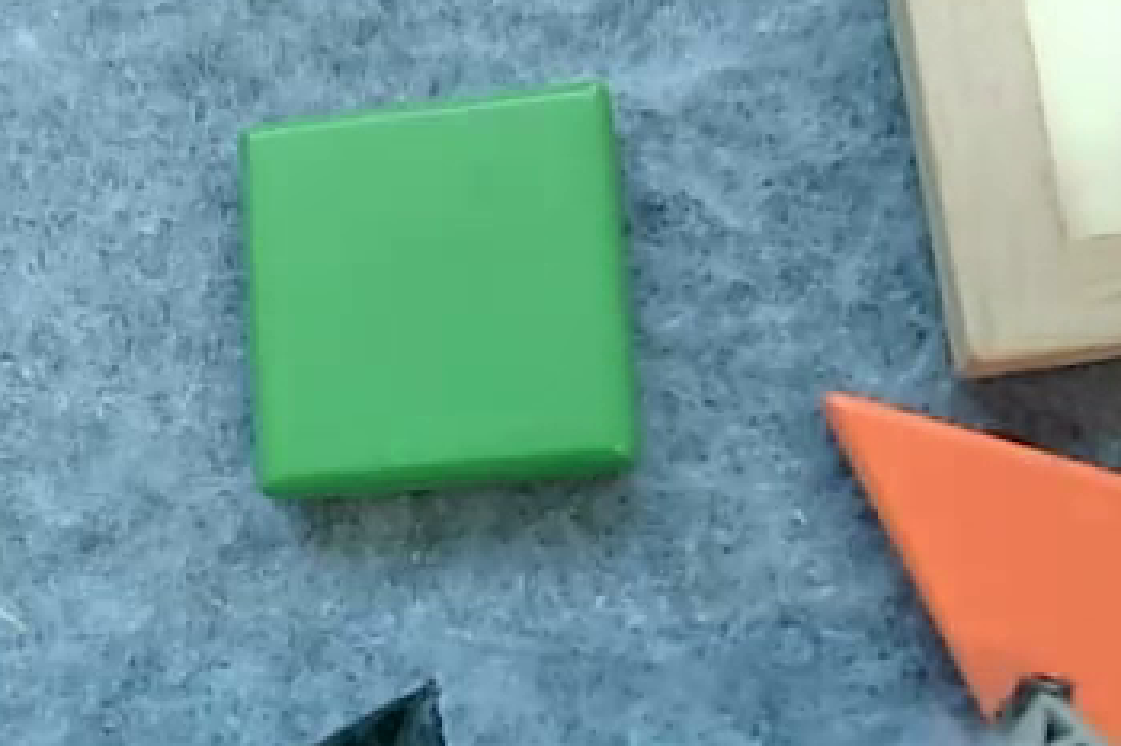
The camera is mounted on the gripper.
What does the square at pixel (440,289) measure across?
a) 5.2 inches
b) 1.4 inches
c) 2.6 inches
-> b
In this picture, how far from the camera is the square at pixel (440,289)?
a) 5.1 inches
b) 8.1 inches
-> a
